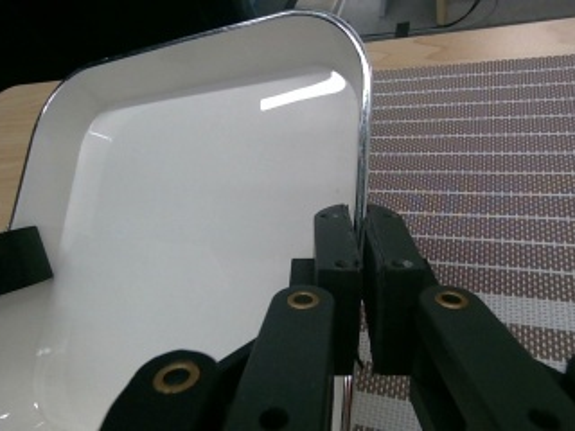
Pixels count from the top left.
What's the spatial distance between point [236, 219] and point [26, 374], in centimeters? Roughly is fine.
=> 10 cm
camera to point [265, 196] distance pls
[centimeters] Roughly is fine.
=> 15 cm
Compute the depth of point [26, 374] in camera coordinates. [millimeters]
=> 160 mm
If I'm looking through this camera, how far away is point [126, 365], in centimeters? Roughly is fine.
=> 15 cm
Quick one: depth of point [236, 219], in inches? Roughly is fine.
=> 6 in
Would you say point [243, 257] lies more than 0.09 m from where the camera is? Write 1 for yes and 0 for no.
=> 1
